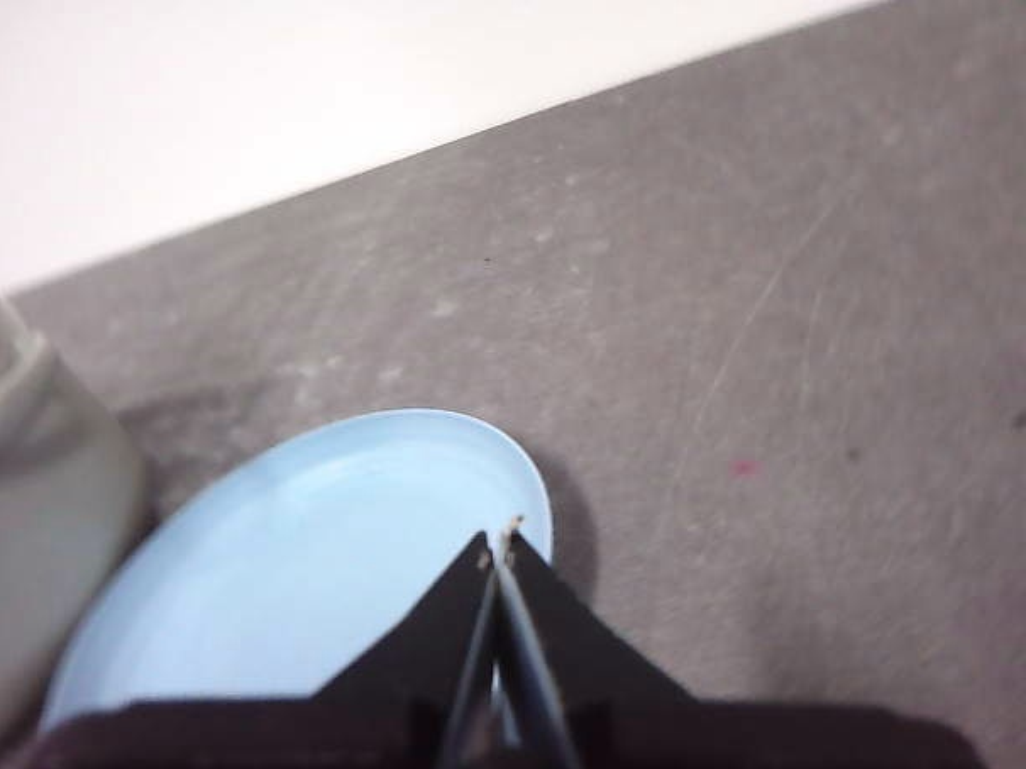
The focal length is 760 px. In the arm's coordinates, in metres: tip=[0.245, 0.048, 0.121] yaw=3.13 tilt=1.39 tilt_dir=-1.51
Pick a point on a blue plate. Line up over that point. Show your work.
Blue plate: pixel (283, 578)
Spot straight below the gripper: below the picture
Gap right in the picture ≈ -0.133 m
Gap up in the picture ≈ 0.131 m
Picture right, in the arm's axes = (cos(yaw), sin(yaw)) = (cos(3.13), sin(3.13)) = (-1.000, 0.012)
Picture up, in the arm's axes = (-sin(yaw), cos(yaw)) = (-0.012, -1.000)
Move = gap right × picture right + gap up × picture up = -0.133 × (-1.000, 0.012) + 0.131 × (-0.012, -1.000) = (0.131, -0.133) m
Target = tip + move = (0.245, 0.048) + (0.131, -0.133) = (0.376, -0.085) m
Length of the move = √(0.131² + (-0.133)²) = 0.187 m
Already lined up (within 0.02 m)? 0.187 ≥ 0.02, so no
